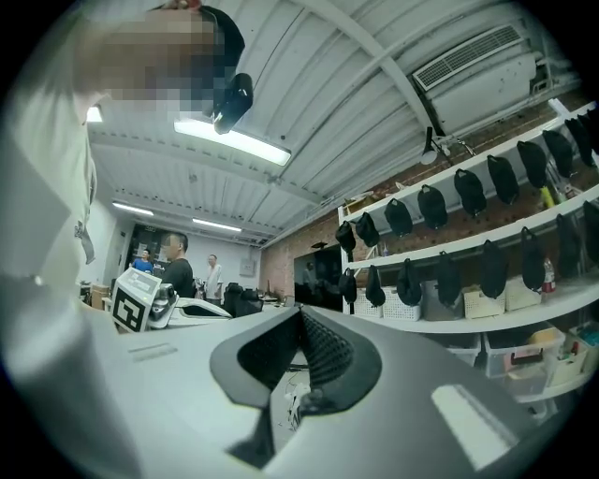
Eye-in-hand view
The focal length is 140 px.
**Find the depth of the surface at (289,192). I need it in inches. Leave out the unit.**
87.3

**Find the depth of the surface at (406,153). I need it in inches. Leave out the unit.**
47.4

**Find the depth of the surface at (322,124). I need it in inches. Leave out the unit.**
51.0

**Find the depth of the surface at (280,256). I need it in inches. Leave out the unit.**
153.9

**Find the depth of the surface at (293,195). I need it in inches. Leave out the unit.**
89.2

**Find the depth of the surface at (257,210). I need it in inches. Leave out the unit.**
129.0

